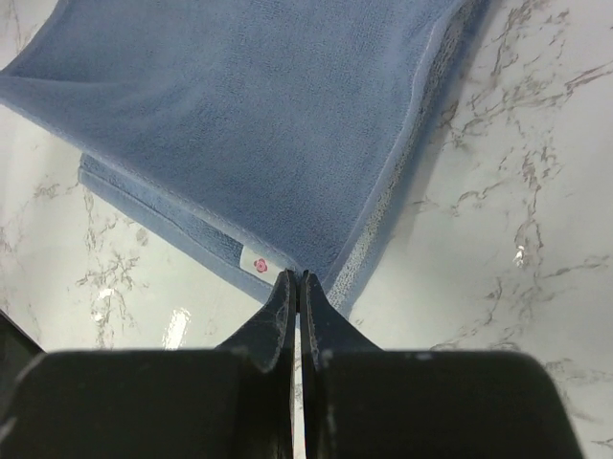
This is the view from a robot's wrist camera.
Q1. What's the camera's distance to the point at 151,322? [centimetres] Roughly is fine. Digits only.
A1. 29

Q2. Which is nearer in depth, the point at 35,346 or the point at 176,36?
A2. point at 176,36

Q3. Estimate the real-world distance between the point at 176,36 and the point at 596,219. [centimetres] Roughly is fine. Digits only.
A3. 24

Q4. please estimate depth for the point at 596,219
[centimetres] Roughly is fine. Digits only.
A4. 16

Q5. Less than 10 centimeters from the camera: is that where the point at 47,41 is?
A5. No.

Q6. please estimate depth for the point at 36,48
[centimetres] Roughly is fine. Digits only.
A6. 23

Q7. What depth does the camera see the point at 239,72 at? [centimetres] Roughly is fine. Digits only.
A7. 21

